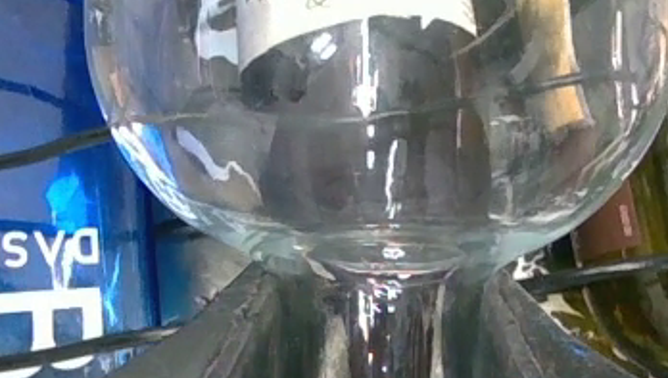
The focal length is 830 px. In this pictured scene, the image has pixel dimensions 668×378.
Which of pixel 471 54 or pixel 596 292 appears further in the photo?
pixel 596 292

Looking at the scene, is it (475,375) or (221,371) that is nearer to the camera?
(221,371)

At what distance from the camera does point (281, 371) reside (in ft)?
0.390

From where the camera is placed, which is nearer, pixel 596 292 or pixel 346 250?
pixel 346 250

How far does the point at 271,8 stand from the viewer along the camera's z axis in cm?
10.0

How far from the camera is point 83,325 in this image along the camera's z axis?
20.3 cm

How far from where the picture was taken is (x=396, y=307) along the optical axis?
11.2 cm

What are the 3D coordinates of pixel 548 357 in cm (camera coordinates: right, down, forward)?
(2.5, 2.0, 9.5)

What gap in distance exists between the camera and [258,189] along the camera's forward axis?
0.346ft

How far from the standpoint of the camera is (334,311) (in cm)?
11.3

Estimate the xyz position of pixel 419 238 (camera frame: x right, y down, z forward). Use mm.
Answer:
(11, 6, 106)

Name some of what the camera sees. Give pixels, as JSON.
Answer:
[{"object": "clear bottle", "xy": [382, 2]}]

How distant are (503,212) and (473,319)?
1.9cm

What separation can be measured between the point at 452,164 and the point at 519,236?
0.018m

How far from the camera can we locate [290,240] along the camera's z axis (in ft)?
0.355

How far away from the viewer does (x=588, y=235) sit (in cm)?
22.4

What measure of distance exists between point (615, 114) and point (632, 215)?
113 millimetres
